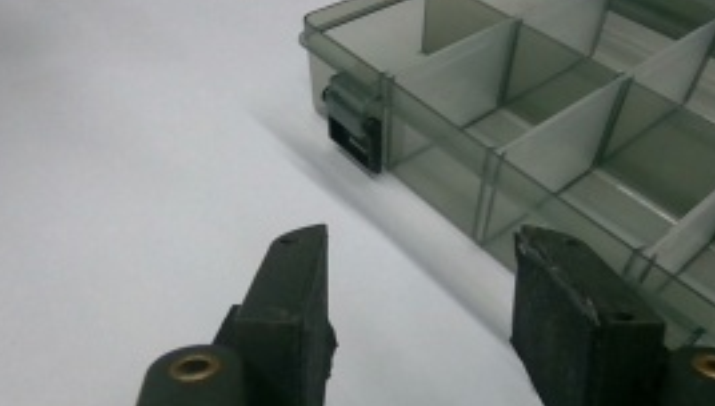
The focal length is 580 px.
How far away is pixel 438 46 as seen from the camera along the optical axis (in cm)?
25.8

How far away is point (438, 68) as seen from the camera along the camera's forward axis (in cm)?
20.3

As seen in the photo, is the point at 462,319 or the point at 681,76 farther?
the point at 681,76

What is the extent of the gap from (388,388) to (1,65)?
0.238 meters

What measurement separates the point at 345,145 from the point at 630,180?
0.344 ft

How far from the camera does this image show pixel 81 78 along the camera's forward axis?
266 mm

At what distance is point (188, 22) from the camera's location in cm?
30.0

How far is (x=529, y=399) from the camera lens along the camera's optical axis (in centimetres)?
15.4

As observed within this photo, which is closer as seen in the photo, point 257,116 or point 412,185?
point 412,185

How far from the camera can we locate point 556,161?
0.191 metres

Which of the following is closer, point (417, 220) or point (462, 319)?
point (462, 319)

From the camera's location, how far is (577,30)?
251mm

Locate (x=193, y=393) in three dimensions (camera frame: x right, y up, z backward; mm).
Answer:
(-19, -22, -65)

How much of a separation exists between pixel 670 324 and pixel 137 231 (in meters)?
0.165

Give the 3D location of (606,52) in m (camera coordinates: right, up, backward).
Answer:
(0.116, 0.070, -0.270)

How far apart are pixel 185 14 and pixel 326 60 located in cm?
13.3

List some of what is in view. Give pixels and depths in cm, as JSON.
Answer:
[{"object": "box", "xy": [641, 142], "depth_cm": 19.6}]

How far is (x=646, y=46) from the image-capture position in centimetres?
25.4
